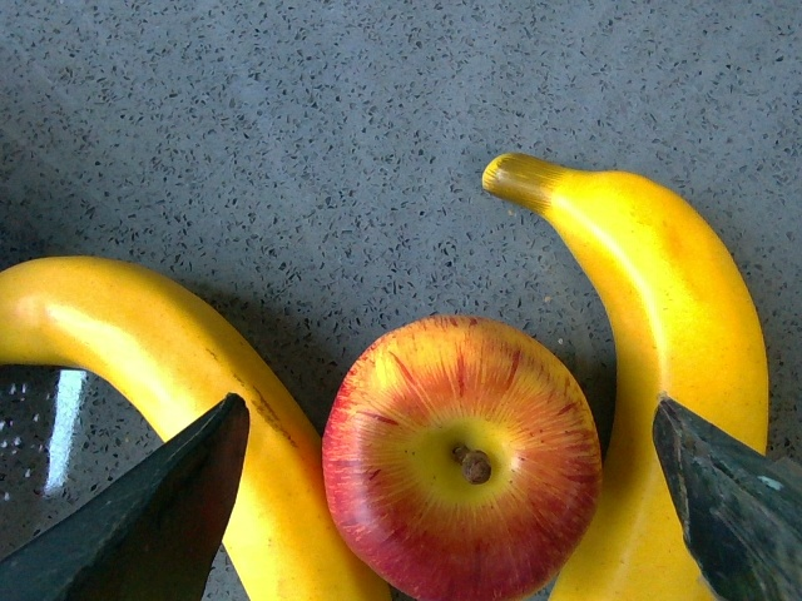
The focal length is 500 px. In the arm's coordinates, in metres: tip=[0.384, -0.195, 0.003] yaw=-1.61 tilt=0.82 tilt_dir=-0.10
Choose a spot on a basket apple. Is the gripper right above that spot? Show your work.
Basket apple: pixel (464, 453)
Where the gripper would land: (434, 416)
Error right in the picture: about 0.009 m
Error up in the picture: about -0.008 m
Picture right, in the arm's axes = (cos(yaw), sin(yaw)) = (cos(-1.61), sin(-1.61)) = (-0.039, -0.999)
Picture up, in the arm's axes = (-sin(yaw), cos(yaw)) = (0.999, -0.039)
Move = error right * picture right + error up * picture up = 0.009 * (-0.039, -0.999) + (-0.008) * (0.999, -0.039) = (-0.008, -0.009) m
Target = tip + move = (0.384, -0.195) + (-0.008, -0.009) = (0.376, -0.204) m
Distance to move = sqrt((-0.008)^2 + (-0.009)^2) = 0.012 m
Lined up (within 0.02 m)? 0.012 < 0.02, so yes
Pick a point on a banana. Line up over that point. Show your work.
Banana: pixel (664, 276)
Where the gripper would land: (434, 416)
Error right in the picture: about 0.076 m
Error up in the picture: about 0.046 m
Picture right, in the arm's axes = (cos(yaw), sin(yaw)) = (cos(-1.61), sin(-1.61)) = (-0.039, -0.999)
Picture up, in the arm's axes = (-sin(yaw), cos(yaw)) = (0.999, -0.039)
Move = error right * picture right + error up * picture up = 0.076 * (-0.039, -0.999) + 0.046 * (0.999, -0.039) = (0.043, -0.078) m
Target = tip + move = (0.384, -0.195) + (0.043, -0.078) = (0.427, -0.273) m
Distance to move = sqrt(0.043^2 + (-0.078)^2) = 0.089 m
Lined up before moving (within 0.02 m)? 0.089 >= 0.02, so no
